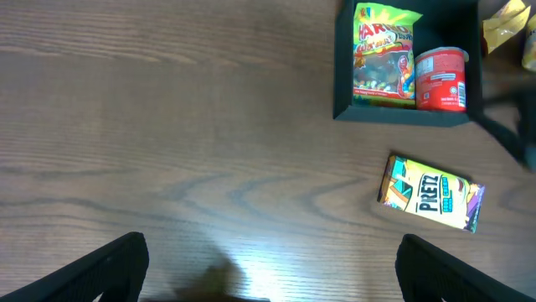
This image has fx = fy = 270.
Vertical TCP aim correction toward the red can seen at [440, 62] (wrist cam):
up
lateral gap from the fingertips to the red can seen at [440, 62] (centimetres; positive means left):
-25.1
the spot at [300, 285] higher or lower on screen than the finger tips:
lower
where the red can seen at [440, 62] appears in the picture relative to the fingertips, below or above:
above
